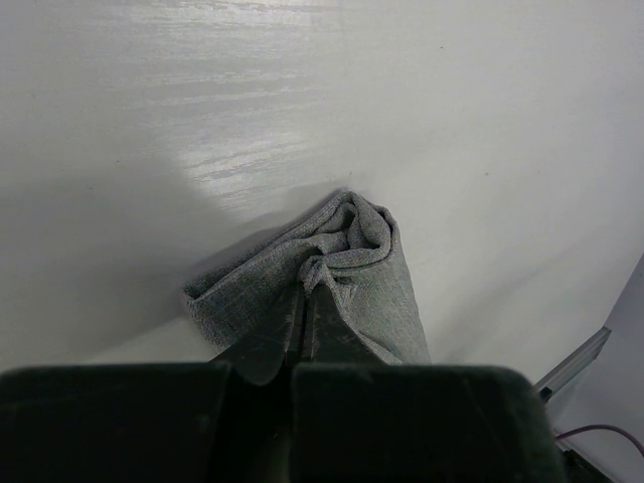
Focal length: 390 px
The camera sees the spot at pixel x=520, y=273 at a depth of 31 cm.
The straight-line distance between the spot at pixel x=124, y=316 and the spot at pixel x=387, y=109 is 12 cm.
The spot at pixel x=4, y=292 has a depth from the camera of 10 cm.
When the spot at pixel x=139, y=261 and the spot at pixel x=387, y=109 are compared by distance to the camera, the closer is the spot at pixel x=139, y=261.
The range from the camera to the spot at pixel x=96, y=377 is 3 cm.
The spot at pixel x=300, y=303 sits 12 cm from the camera.
